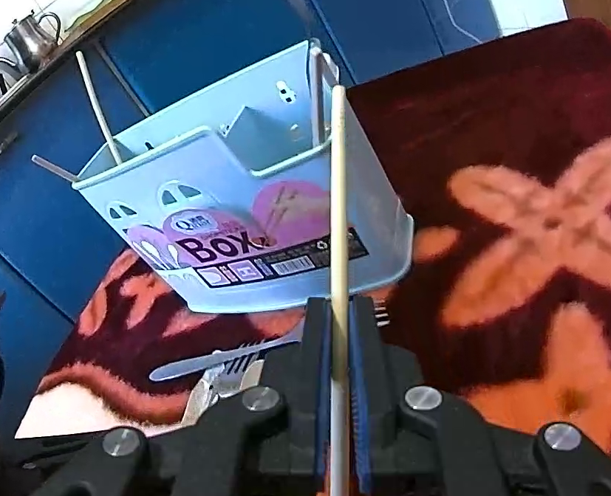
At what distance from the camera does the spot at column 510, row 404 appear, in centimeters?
17.8cm
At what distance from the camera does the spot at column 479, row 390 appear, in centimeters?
19.1cm
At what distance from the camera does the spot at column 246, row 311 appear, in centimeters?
32.8cm
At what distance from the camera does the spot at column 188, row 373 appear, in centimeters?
30.2cm
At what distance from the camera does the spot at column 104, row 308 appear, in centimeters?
44.1cm
